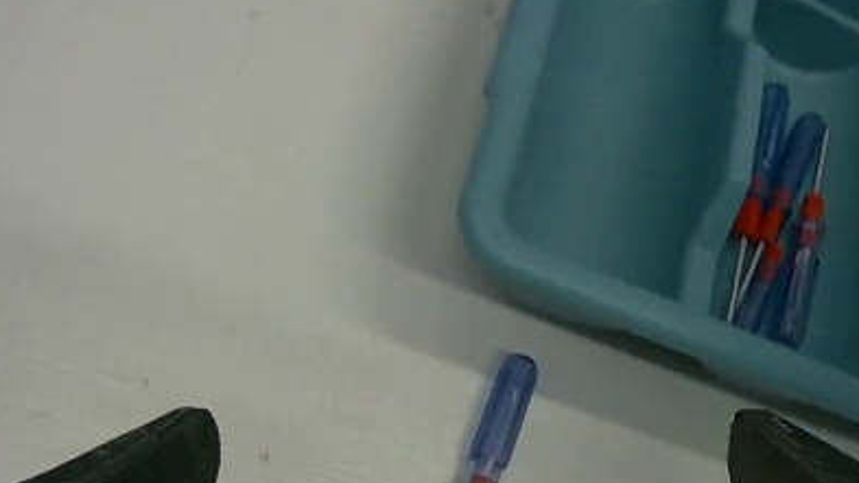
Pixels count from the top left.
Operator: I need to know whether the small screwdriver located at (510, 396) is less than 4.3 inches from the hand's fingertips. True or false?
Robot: false
